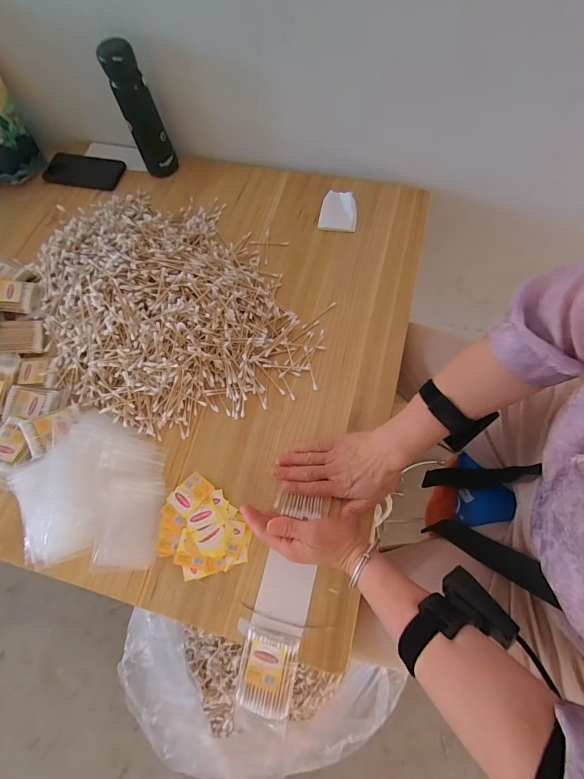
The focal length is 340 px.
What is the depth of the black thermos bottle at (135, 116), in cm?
56.6
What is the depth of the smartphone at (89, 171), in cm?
66.0
